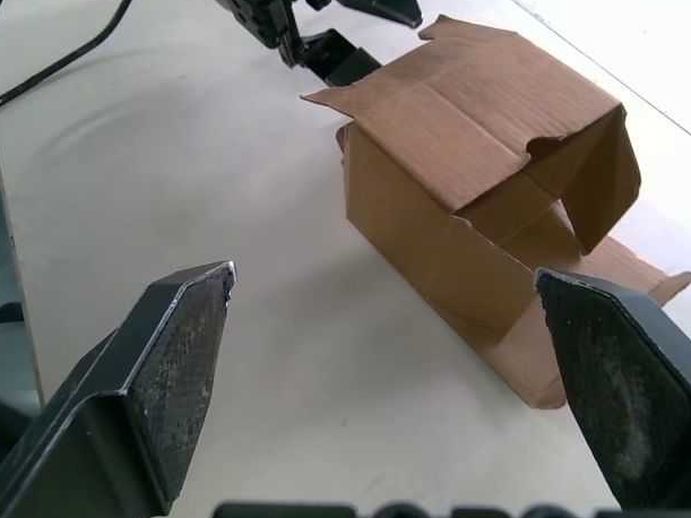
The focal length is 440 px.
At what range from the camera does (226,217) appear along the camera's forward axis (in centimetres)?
25.2

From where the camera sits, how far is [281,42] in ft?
0.813

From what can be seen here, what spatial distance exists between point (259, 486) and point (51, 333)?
130mm

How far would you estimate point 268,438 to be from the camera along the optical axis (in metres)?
0.190

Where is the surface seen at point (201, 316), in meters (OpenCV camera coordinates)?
(-0.027, 0.011, 0.083)

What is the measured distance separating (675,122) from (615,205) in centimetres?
14.4

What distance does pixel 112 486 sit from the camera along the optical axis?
6.1cm

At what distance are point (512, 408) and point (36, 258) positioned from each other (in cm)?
25.5

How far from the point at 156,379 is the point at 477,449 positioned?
160 millimetres

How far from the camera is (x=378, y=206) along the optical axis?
0.705ft

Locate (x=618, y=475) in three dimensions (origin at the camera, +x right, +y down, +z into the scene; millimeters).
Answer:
(45, 36, 72)

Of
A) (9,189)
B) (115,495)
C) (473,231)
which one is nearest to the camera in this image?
(115,495)

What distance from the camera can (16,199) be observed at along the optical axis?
0.261 meters

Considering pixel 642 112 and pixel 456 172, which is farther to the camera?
pixel 642 112

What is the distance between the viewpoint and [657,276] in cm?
23.1

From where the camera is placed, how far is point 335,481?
0.181m

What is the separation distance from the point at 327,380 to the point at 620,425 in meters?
0.145

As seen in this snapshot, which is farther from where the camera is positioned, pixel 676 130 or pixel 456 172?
pixel 676 130

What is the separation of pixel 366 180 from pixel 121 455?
16.8cm

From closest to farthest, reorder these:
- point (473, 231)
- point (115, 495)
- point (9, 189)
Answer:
point (115, 495) < point (473, 231) < point (9, 189)

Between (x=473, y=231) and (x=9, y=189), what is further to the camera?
(x=9, y=189)

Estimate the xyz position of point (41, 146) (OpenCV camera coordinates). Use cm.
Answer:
(-19.4, -7.2, 28.1)

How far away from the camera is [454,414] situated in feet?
0.637
